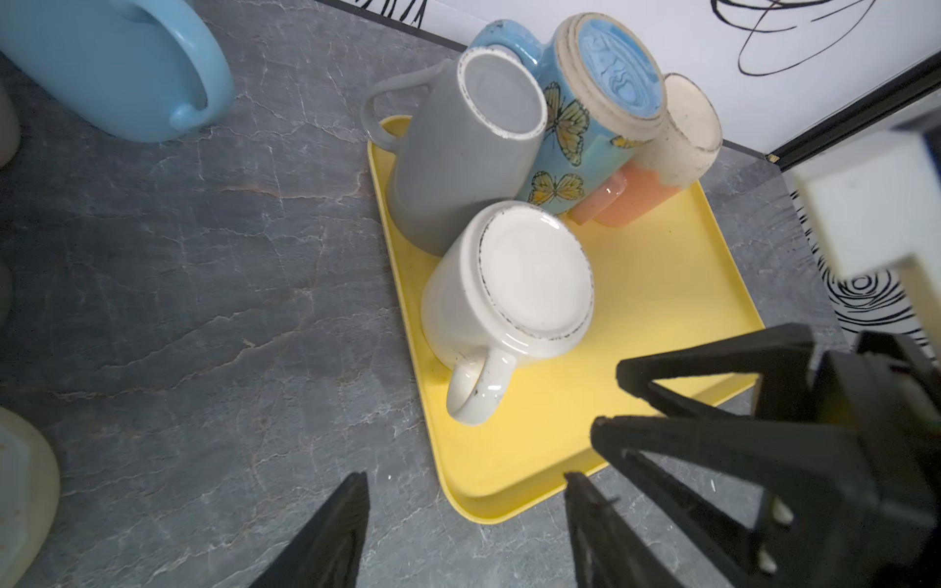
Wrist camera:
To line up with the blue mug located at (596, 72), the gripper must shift right.
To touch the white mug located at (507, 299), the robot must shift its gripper 21 millimeters to the right, 17 millimeters up and 80 millimeters forward.
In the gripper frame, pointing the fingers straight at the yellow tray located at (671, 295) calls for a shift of 209 millimeters to the right and 56 millimeters down.
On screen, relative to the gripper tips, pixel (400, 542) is lower.
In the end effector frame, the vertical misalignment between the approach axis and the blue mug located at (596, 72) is 111 millimeters up.
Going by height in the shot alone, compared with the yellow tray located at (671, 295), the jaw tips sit lower.
